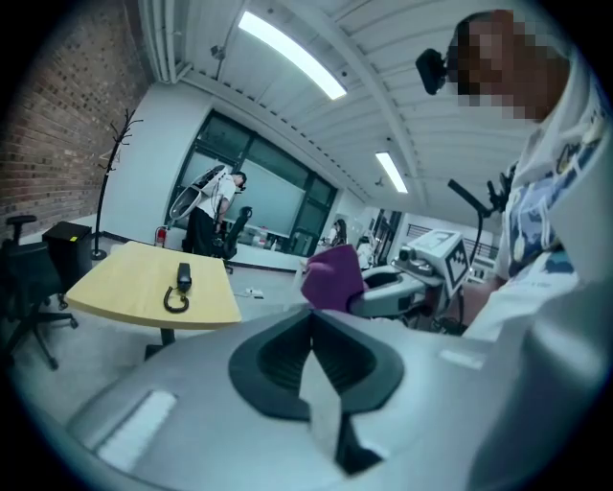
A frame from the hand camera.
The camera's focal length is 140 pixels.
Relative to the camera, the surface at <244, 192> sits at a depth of 2.662 m.
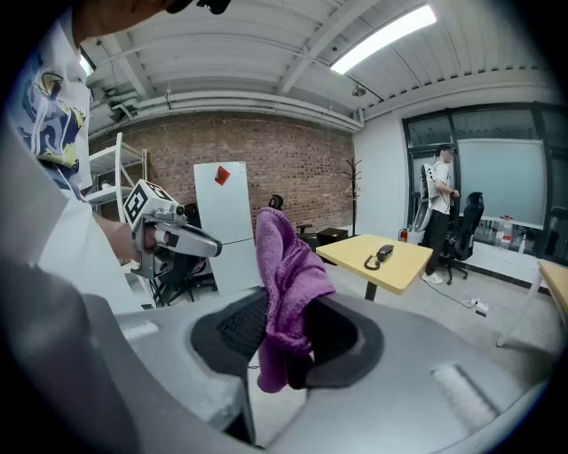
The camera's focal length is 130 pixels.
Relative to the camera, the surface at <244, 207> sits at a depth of 1.392 m.
